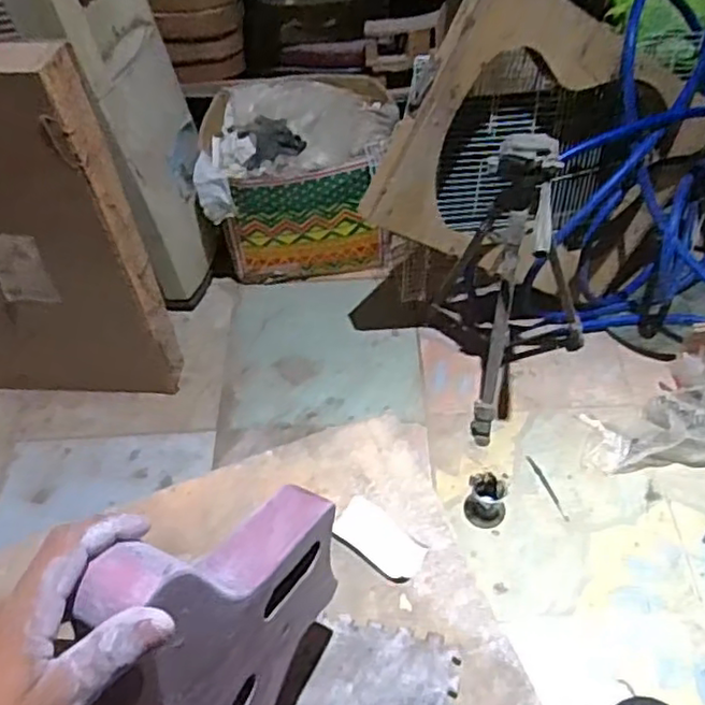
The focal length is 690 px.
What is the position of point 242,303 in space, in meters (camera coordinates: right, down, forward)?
(-0.242, -0.107, 1.525)

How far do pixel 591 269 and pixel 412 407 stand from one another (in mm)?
441

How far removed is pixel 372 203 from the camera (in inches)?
45.46

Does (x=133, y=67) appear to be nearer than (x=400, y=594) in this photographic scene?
No

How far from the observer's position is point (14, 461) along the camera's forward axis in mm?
1274

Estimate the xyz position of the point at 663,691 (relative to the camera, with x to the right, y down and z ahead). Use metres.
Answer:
(0.448, 0.488, 0.999)

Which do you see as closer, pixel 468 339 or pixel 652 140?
pixel 652 140

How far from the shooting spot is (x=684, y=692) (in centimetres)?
99.6

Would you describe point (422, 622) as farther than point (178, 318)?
No

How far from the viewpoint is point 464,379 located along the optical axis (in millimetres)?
1348

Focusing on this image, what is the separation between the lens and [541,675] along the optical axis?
1.006 meters

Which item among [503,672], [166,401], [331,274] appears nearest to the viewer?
[503,672]

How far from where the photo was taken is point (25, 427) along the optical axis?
1351 mm

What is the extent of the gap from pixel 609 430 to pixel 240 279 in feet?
2.740

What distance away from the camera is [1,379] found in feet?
4.653

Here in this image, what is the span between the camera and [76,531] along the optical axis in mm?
325

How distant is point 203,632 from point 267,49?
1.380m

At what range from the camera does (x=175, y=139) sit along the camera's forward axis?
1335 mm

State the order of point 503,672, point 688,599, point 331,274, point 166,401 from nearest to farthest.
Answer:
1. point 503,672
2. point 688,599
3. point 166,401
4. point 331,274

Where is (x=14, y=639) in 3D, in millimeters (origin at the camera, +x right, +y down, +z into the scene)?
(-144, 123, 296)

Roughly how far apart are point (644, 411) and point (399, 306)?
0.507 m

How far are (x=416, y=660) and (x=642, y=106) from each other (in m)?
1.030

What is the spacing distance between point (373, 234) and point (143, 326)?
0.528 meters
